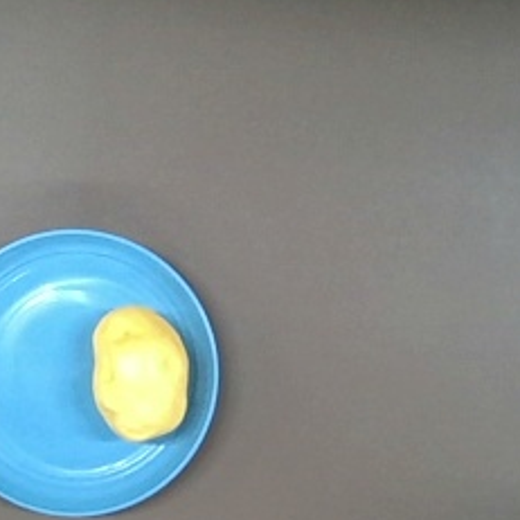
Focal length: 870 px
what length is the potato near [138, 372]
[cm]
9cm
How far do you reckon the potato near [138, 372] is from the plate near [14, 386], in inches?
5in
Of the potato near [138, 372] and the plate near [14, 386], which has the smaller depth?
The potato
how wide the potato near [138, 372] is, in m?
0.06m
